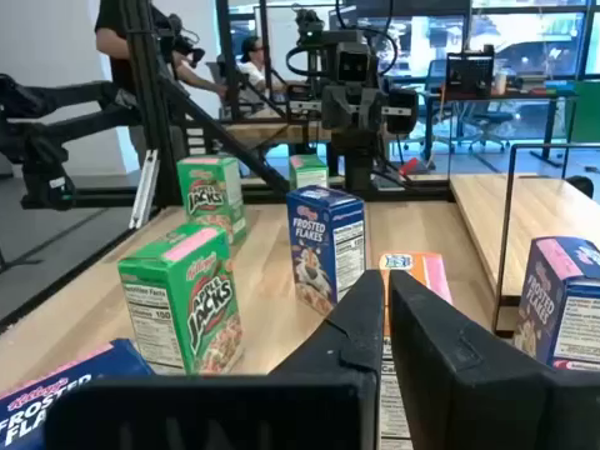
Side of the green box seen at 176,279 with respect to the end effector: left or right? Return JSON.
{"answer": "left"}

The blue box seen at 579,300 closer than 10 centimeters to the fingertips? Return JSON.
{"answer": false}

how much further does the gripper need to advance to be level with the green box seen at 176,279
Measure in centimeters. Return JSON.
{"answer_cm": 14.1}

